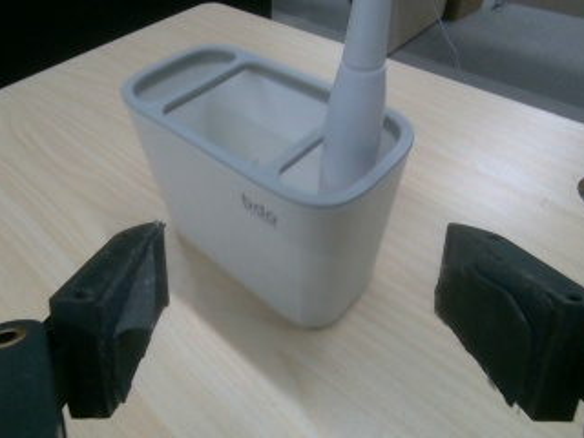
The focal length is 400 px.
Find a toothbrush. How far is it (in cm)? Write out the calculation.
Location: (356, 101)
Edge pixels: (330, 92), (384, 101)
Apparent size = sqrt((384 - 330)^2 + (101 - 92)^2) = 55 px
Real size: about 2.1 cm
Distance = focal length * real size / apparent size = 400 * 2.1 / 55 = 15.3 cm
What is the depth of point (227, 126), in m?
0.270
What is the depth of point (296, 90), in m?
0.222
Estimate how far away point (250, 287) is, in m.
0.250
